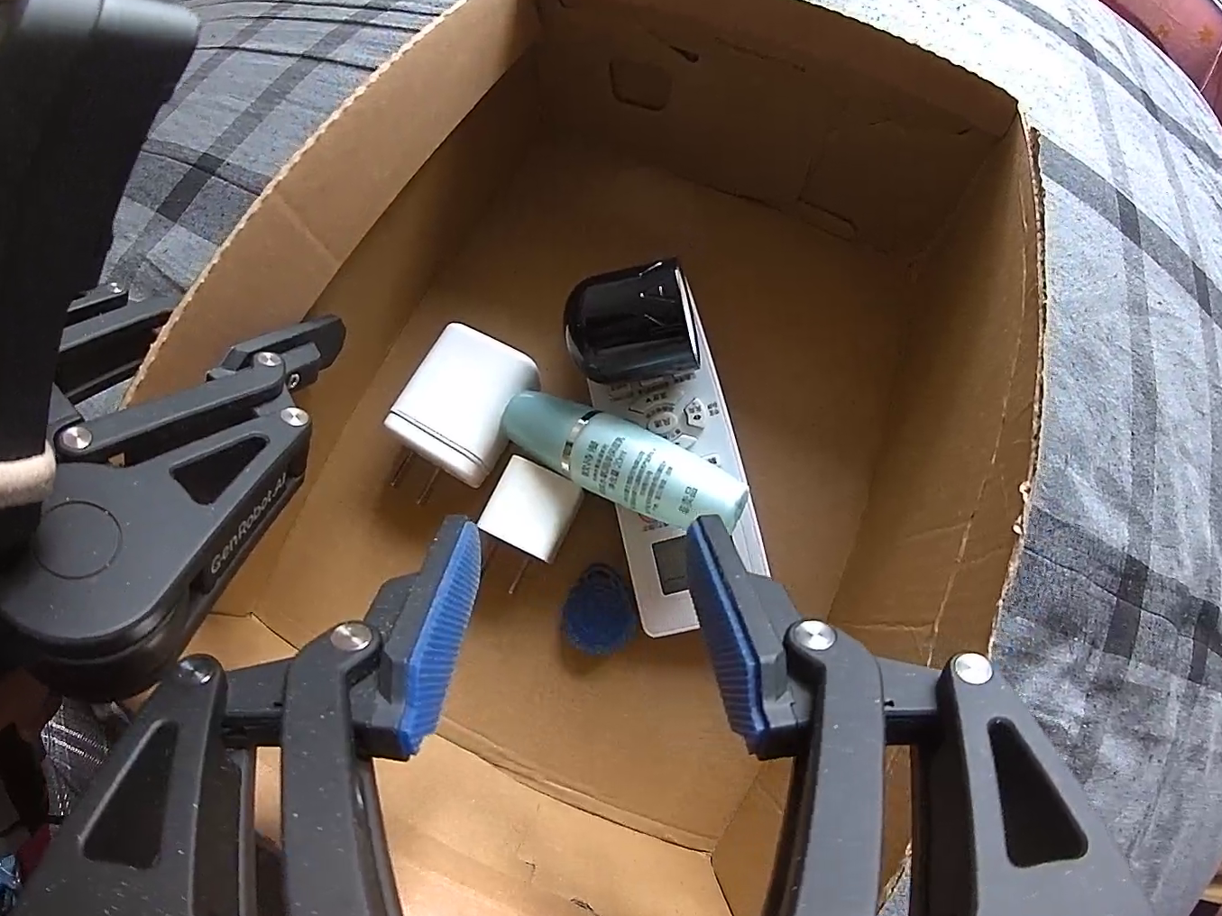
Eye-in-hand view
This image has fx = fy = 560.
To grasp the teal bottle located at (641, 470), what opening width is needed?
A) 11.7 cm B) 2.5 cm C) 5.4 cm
B)
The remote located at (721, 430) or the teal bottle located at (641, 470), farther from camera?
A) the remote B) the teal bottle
A)
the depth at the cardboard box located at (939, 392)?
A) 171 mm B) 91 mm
A)
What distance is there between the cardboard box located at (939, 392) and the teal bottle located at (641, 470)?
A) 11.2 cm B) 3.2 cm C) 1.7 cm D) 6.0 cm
A)
